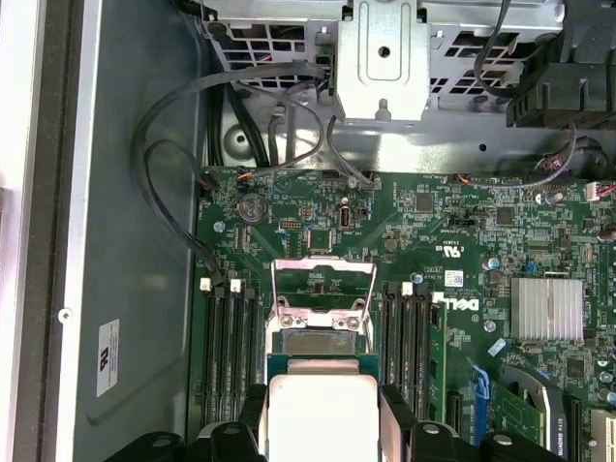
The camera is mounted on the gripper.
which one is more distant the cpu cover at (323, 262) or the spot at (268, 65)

the cpu cover at (323, 262)

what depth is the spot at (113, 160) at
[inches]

roughly 6.4 in

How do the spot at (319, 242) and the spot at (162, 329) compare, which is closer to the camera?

the spot at (162, 329)

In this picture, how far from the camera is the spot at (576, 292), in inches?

roughly 10.0 in

